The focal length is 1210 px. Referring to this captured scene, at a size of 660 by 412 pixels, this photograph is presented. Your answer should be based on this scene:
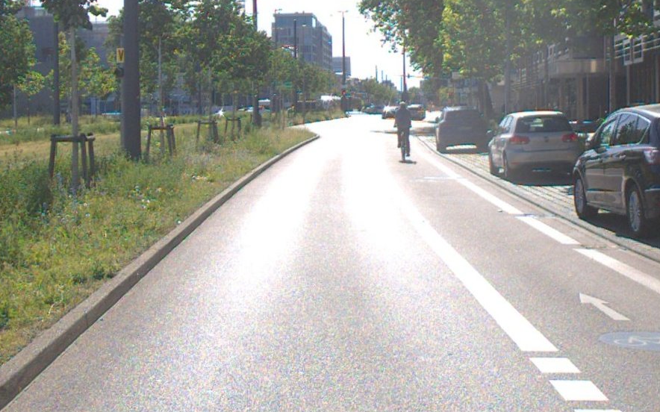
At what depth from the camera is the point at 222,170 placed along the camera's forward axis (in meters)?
27.3

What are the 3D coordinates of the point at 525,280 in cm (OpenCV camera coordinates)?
(187, 67, 1160)

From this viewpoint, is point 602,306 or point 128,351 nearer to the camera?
point 128,351

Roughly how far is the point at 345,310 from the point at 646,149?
7282 millimetres

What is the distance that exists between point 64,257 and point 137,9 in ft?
64.1

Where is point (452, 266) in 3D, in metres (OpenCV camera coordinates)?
(1.27, 0.59, 12.58)

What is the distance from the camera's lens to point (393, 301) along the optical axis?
10.1 meters

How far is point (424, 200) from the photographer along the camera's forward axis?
2138cm

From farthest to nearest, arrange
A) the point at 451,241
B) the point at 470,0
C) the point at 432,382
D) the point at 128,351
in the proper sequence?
the point at 470,0, the point at 451,241, the point at 128,351, the point at 432,382

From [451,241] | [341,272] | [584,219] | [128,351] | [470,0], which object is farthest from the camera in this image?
[470,0]

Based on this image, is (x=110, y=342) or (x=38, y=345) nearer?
(x=38, y=345)

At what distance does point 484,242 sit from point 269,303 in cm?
566

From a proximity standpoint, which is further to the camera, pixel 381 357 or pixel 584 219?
pixel 584 219

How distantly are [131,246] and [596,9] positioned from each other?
58.9ft

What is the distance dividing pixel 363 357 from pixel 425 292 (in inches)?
114

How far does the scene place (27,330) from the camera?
26.3 ft

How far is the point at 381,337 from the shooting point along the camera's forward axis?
8.48 metres

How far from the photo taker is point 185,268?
39.4 ft

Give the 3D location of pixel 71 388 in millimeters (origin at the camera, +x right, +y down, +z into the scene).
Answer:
(-1448, 969, 6850)

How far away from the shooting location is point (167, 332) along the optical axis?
8511 mm

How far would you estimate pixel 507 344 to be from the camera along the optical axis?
27.2 ft

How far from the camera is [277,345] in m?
8.17

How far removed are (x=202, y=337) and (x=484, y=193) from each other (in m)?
15.5
